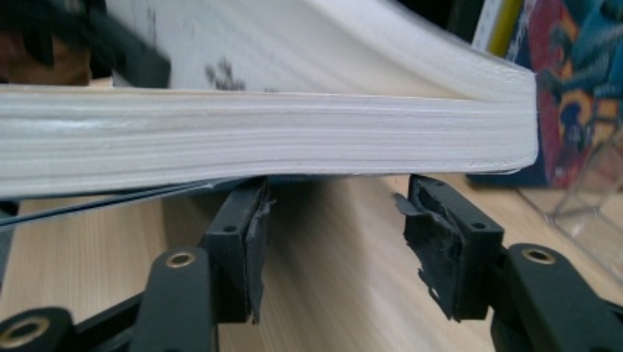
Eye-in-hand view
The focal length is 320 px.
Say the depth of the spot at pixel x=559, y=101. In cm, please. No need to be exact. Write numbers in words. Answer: Twenty-four centimetres.
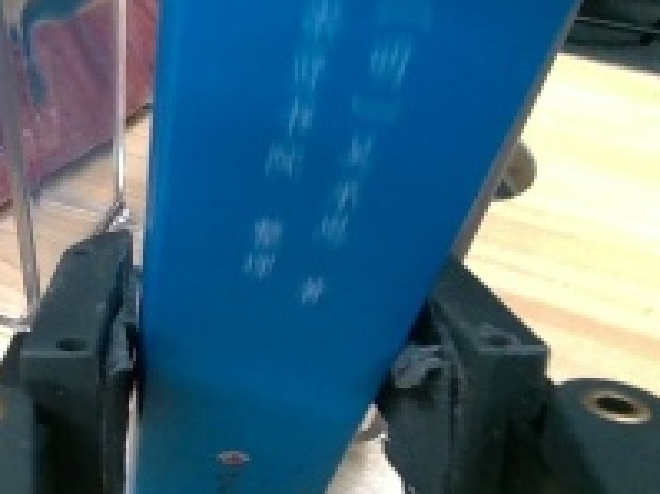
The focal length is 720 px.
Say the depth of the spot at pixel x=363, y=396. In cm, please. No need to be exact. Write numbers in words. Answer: Eight centimetres.
